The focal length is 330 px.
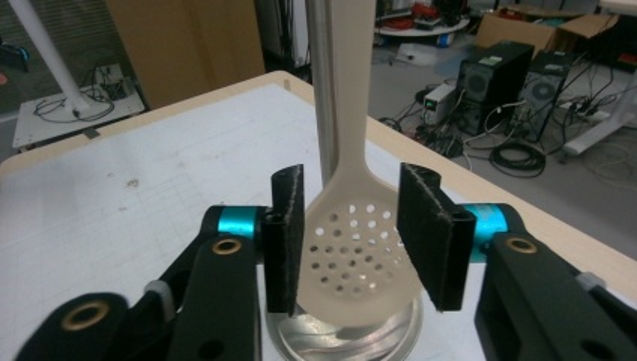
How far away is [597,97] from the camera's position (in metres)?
1.727

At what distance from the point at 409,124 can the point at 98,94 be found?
1920 mm

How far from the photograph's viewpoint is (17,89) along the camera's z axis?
6.964 ft

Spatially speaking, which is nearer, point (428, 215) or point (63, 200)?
point (428, 215)

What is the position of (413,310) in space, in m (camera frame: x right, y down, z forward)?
(0.087, 0.119, 0.296)

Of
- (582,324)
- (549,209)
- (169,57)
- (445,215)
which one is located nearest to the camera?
(582,324)

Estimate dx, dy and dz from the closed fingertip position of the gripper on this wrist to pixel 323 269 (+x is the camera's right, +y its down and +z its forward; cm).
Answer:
(-0.6, 4.5, 7.5)

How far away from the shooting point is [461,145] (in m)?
1.535

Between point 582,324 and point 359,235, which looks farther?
point 359,235

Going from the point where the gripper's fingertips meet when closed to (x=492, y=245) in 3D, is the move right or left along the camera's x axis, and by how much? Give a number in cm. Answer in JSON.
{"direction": "right", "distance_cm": 2.6}

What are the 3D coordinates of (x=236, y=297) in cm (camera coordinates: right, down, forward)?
(-1.3, 1.9, 5.3)

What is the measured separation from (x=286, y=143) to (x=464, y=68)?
1.274m

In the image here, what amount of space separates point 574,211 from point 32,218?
154.5 cm

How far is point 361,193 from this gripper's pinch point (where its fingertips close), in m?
0.068

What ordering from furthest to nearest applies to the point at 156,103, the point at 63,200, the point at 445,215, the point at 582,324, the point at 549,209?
the point at 156,103, the point at 549,209, the point at 63,200, the point at 445,215, the point at 582,324

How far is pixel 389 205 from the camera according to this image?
0.583 feet

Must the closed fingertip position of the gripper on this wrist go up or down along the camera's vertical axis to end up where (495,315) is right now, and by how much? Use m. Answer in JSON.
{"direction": "down", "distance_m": 0.021}

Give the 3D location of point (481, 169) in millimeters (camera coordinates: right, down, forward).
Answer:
(713, -47, 1424)

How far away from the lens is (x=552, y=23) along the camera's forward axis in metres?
1.914

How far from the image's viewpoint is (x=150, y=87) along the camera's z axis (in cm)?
185.0

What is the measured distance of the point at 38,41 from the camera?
1715 mm

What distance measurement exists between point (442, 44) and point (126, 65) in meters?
2.262

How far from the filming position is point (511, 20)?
77.88 inches

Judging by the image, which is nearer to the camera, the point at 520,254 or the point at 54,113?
the point at 520,254

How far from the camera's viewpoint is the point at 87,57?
220.0 centimetres

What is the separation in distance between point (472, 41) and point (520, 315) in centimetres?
300.5

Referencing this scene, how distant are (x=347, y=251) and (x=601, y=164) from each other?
1692mm
